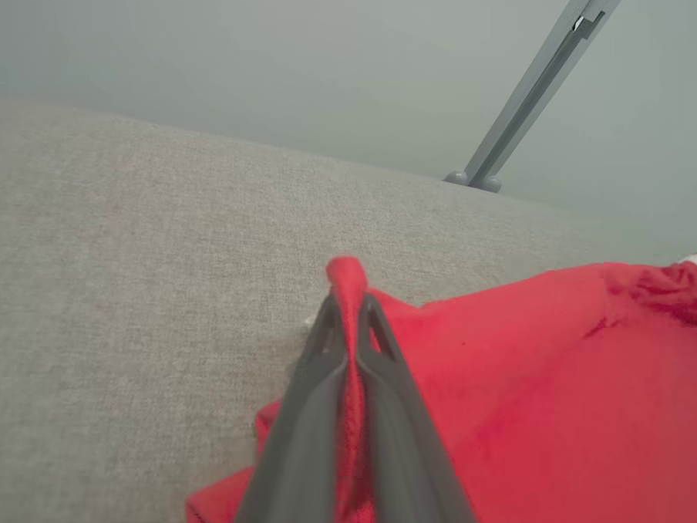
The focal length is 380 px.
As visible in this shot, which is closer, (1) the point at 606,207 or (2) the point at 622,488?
(2) the point at 622,488

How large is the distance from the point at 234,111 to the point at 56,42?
0.19 m

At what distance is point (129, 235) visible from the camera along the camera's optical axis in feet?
0.49

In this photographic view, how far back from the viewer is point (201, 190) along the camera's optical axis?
0.614 feet

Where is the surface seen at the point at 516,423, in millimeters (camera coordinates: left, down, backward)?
(-66, 63, -142)

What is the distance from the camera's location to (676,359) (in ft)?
0.66

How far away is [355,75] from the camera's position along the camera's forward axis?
1.595ft

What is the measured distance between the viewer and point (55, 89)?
0.42m

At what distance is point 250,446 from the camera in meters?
0.11

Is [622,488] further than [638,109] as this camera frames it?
No

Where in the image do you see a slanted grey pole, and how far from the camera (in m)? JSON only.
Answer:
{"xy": [534, 91], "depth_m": 0.564}

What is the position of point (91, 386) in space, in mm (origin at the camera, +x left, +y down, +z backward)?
(74, 36, -107)

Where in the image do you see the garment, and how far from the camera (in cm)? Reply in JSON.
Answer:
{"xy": [597, 414], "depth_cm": 15.6}

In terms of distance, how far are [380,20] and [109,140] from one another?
375mm

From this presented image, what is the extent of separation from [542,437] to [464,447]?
0.04 meters

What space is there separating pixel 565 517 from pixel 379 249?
0.448ft

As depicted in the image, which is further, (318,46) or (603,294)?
(318,46)

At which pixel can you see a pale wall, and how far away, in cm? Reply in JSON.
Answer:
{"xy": [172, 59], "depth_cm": 42.8}

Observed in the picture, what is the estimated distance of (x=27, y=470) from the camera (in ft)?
0.29

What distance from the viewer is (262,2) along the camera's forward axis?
1.344ft
